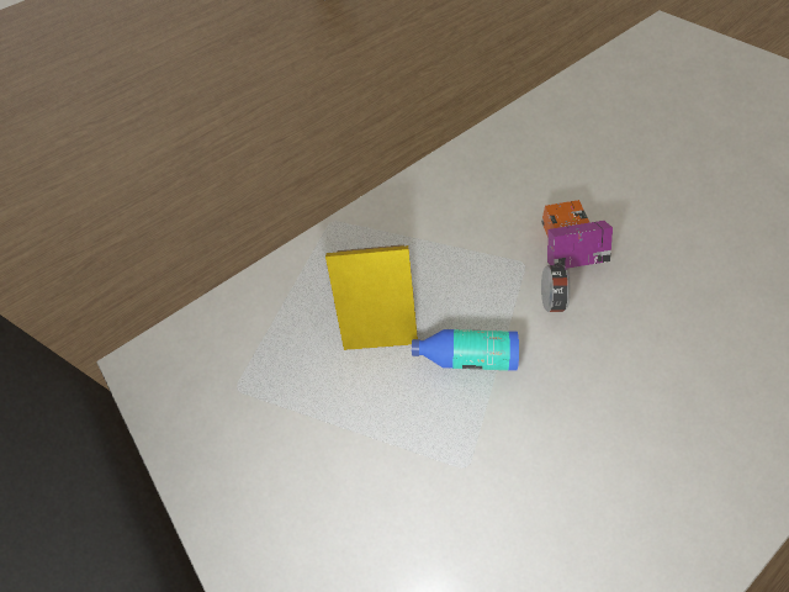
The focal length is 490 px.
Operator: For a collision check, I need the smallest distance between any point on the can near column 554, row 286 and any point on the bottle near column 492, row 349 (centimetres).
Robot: 7.9 centimetres
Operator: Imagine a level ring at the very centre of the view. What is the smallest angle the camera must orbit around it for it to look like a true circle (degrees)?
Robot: 34 deg
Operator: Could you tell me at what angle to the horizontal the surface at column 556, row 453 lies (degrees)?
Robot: 0 deg
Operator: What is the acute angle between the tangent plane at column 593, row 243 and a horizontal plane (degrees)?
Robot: 64 deg
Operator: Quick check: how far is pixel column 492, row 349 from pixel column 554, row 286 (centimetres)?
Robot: 16.1 centimetres
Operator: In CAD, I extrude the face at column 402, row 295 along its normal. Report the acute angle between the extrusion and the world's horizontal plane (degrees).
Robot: 25 deg
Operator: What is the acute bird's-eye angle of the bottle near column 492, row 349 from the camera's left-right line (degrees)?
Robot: 5 deg
